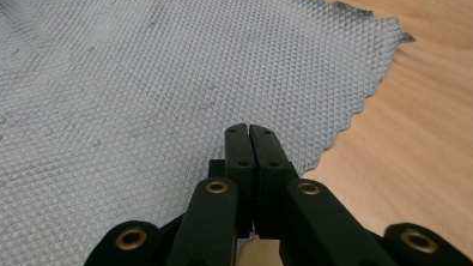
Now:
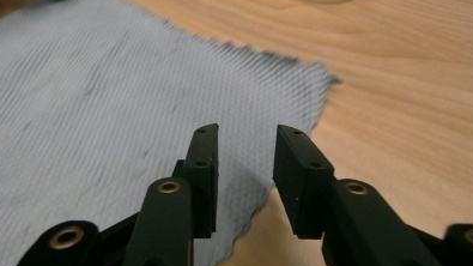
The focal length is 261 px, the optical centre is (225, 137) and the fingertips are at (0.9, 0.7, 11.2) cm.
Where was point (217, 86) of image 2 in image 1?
[283, 33]
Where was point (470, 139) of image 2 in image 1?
out of view
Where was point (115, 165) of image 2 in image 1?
[181, 96]
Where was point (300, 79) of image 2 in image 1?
[371, 33]
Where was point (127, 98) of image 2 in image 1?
[191, 34]
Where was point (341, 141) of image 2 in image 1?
[408, 98]
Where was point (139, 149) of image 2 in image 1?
[205, 83]
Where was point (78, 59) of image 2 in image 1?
out of view
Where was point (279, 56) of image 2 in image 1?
[351, 9]
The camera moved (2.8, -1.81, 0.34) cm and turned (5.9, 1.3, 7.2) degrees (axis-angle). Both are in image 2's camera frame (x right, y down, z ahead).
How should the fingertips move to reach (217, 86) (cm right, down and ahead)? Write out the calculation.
In image 1: (283, 33)
Lens distortion: small
Corrected for the turn = (283, 33) rotated by (-5.9, -1.3, -7.2) degrees = (264, 58)
Shift in x = 264 - 217 = 47 px
Pixels from centre = 264 - 225 = 39 px
Depth = (focal length * move right - pixels from centre * move ahead) / shift = (261 * 2.8 - 39 * 0.34) / 47 = (730.8 - 13.26) / 47 = 717.54 / 47 = 15.3 cm
Right of the camera = (x - centre x) * depth / focal length = (217 - 225) * 15.3 / 261 = -0.5 cm
Down from the camera = (y - centre y) * depth / focal length = (86 - 137) * 15.3 / 261 = -3.0 cm
From the fingertips = (right, down, depth) - fingertips = (-0.5, -3.0, 15.3) - (0.9, 0.7, 11.2) = (-1.4, -3.7, 4.1) cm
Between the fingers? no
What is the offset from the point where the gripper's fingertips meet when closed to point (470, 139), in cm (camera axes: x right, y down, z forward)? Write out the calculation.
In image 1: out of view, so can't triangulate
Depth ≈ 12.6 cm
Right of the camera = (x - centre x) * depth / focal length = (470 - 225) * 12.6 / 261 = 11.8 cm
Down from the camera = (y - centre y) * depth / focal length = (139 - 137) * 12.6 / 261 = 0.1 cm
From the fingertips = (right, down, depth) - fingertips = (11.8, 0.1, 12.6) - (0.9, 0.7, 11.2) = (10.9, -0.6, 1.4) cm
Between the fingers? no
